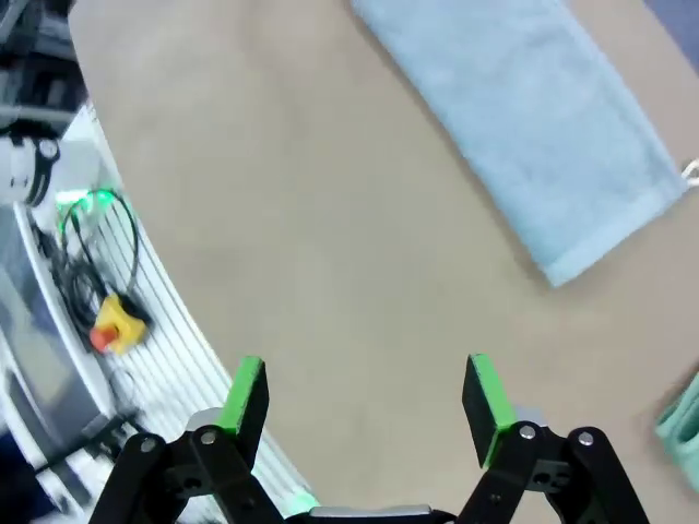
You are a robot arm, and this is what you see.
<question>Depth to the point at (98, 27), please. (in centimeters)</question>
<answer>About 43.1 cm.</answer>
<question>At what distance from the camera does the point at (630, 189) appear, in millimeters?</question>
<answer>About 279 mm.</answer>
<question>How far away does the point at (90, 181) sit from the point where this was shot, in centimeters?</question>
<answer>About 60.8 cm.</answer>
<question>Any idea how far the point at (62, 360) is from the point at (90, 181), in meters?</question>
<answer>About 0.376 m.</answer>
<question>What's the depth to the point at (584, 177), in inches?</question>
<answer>About 11.5 in.</answer>
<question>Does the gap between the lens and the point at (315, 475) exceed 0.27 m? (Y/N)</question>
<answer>Y.</answer>
